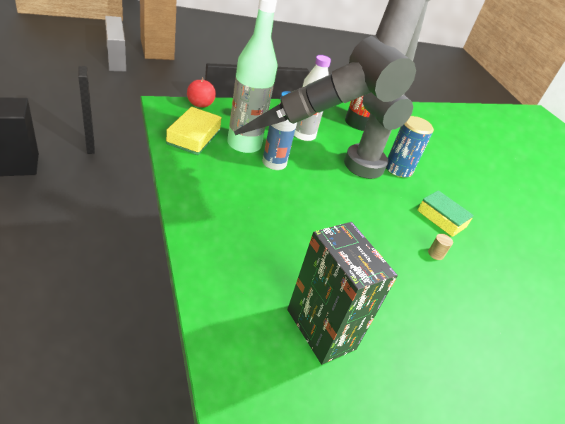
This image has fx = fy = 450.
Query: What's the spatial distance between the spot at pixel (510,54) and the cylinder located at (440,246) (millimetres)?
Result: 3784 mm
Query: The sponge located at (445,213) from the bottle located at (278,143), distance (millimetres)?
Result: 354 mm
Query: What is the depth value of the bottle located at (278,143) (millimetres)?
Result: 889 mm
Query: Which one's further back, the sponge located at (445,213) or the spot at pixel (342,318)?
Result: The sponge located at (445,213)
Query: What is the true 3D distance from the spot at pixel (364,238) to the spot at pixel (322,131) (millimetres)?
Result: 560 mm
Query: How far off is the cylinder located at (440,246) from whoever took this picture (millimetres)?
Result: 802 mm
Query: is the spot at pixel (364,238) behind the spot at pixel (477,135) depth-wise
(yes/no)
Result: No
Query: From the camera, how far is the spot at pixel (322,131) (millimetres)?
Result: 1083 mm
